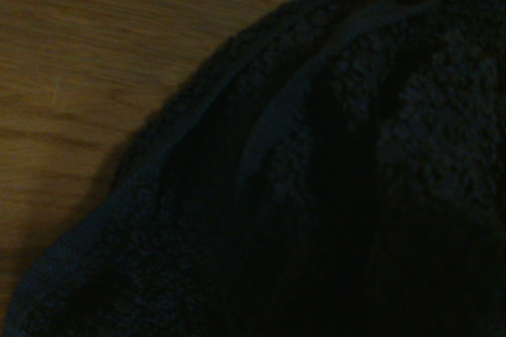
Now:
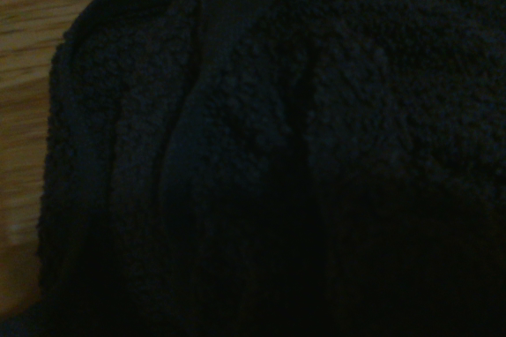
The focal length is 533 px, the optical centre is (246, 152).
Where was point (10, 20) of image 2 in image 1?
out of view
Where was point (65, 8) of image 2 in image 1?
out of view
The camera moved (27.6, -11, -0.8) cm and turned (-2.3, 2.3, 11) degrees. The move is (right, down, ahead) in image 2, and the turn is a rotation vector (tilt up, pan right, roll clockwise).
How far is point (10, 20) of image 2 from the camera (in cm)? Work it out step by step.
Same point in image 1: out of view, so can't triangulate
Depth ≈ 17.7 cm
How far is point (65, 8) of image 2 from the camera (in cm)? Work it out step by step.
Same point in image 1: out of view, so can't triangulate
Depth ≈ 17.6 cm
